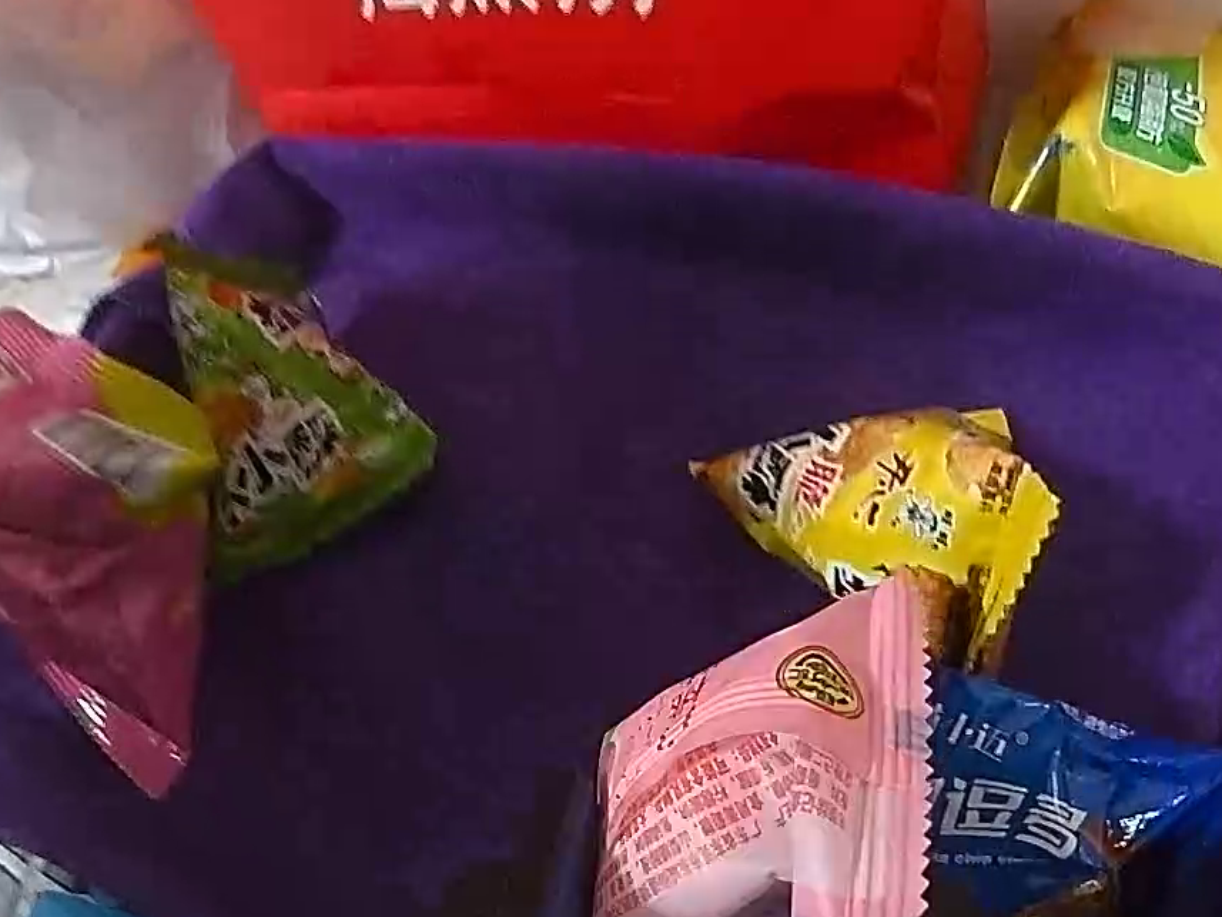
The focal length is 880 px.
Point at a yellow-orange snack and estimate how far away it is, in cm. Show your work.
Location: (896, 491)
Edge pixels: (826, 588), (924, 409)
Size in the image = √((924 - 826)² + (588 - 409)²) = 204 px
Physical size ≈ 3.4 cm
Distance from the camera = focal length · physical size / size in the image = 880 · 3.4 / 204 = 14.7 cm
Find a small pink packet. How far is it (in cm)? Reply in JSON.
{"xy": [769, 787], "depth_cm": 9.2}
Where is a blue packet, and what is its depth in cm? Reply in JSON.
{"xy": [1047, 793], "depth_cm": 12.3}
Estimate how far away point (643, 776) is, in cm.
10.2
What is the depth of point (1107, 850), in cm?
12.2
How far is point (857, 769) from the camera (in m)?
0.093
